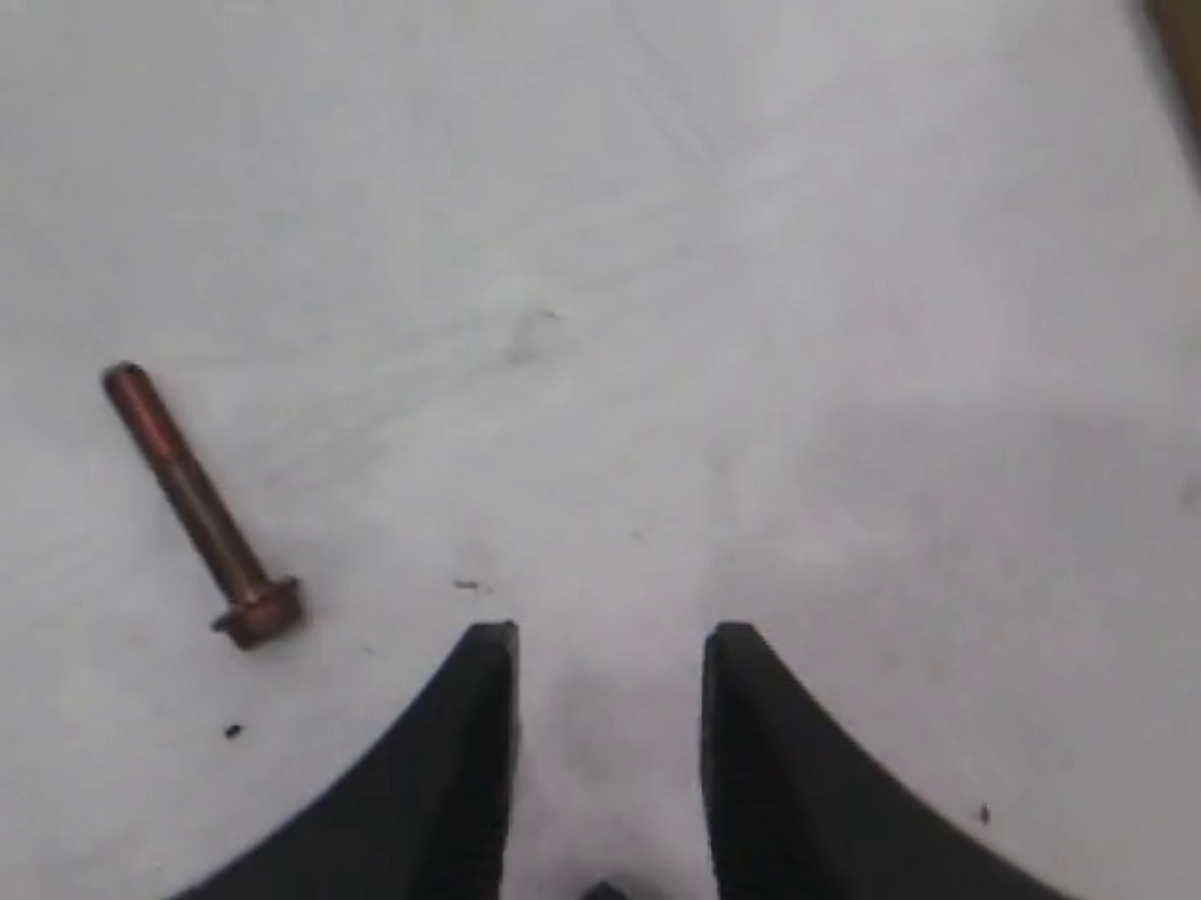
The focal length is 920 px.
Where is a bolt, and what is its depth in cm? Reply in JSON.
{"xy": [197, 509], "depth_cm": 20.2}
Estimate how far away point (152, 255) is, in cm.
20.4
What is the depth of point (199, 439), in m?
0.206
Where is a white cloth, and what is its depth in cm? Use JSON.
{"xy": [789, 284], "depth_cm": 21.6}
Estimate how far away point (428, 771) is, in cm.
7.8
